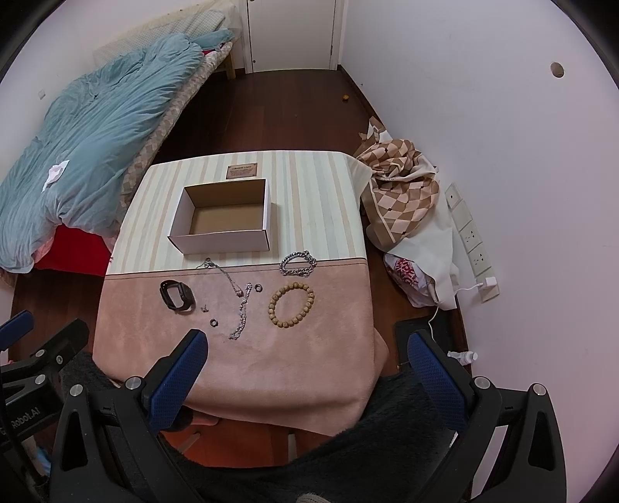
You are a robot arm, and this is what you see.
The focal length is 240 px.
Q: distance camera the spot at x=260, y=143
Use cm.
A: It's about 124.9 cm away.
Q: Give me the depth of the plastic bag near x=406, y=271. Use cm.
A: 73.2 cm, roughly.
Q: What's farther from the viewpoint: the open white cardboard box near x=222, y=240 or the spot at x=465, y=223?
A: Farther: the spot at x=465, y=223
